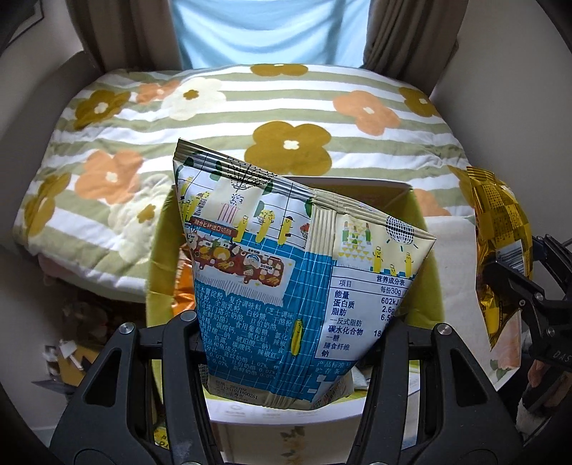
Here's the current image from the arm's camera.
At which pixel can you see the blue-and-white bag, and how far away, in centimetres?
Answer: (286, 286), 6.8 cm
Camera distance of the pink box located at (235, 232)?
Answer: I'd need a view that shows the pink box, and this one doesn't.
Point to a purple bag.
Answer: I don't see the purple bag anywhere in the frame.
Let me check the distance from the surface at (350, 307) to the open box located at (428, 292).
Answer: approx. 21.9 cm
